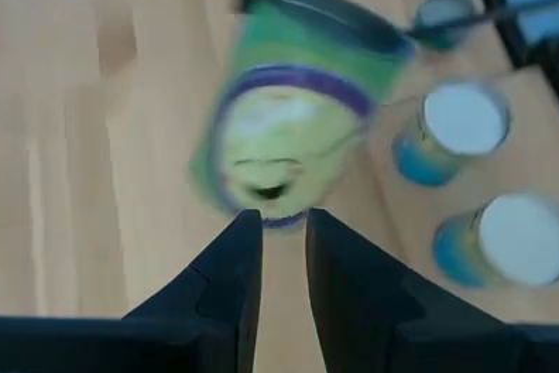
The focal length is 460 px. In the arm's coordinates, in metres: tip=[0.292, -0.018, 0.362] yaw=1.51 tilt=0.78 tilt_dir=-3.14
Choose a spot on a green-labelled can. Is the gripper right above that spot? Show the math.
Green-labelled can: at (323, 54)
Going straight down, the gripper lands at: (274, 324)
Gap right in the picture ≈ 0.017 m
Gap up in the picture ≈ 0.065 m
Picture right, in the arm's axes = (cos(yaw), sin(yaw)) = (cos(1.51), sin(1.51)) = (0.061, 0.998)
Picture up, in the arm's axes = (-sin(yaw), cos(yaw)) = (-0.998, 0.061)
Move = gap right × picture right + gap up × picture up = 0.017 × (0.061, 0.998) + 0.065 × (-0.998, 0.061) = (-0.064, 0.021) m
New position = tip + move = (0.292, -0.018) + (-0.064, 0.021) = (0.228, 0.003) m
Length of the move = √((-0.064)² + 0.021²) = 0.067 m
Lined up (within 0.02 m)? 0.067 ≥ 0.02, so no
